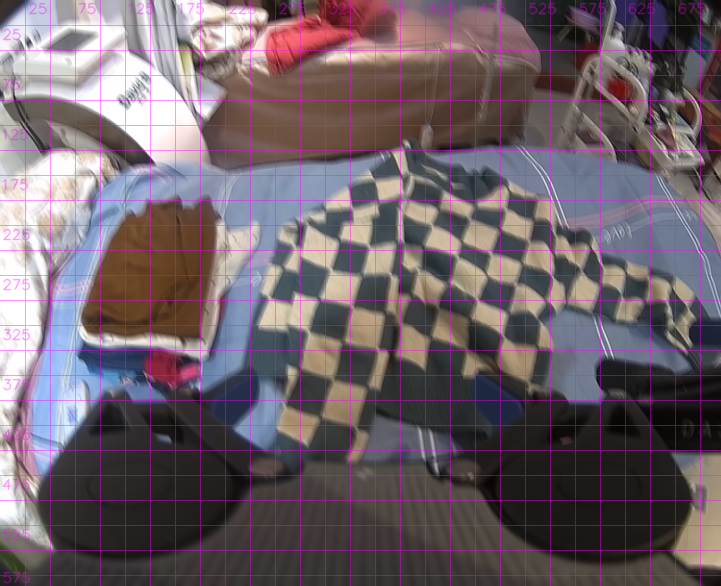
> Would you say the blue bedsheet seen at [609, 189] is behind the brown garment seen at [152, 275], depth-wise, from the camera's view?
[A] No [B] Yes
B
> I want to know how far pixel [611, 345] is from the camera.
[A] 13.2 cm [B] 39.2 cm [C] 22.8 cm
B
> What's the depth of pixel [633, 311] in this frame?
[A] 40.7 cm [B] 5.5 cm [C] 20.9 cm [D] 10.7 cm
A
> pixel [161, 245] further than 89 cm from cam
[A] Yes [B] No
B
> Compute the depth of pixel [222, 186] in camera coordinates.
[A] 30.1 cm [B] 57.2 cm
B
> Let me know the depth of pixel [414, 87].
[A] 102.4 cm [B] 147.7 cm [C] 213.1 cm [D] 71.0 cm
A
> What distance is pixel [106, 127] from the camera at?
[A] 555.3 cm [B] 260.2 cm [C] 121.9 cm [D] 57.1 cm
D
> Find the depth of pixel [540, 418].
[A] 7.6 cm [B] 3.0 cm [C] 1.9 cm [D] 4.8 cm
A
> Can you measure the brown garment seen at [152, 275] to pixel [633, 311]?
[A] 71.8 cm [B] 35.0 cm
A
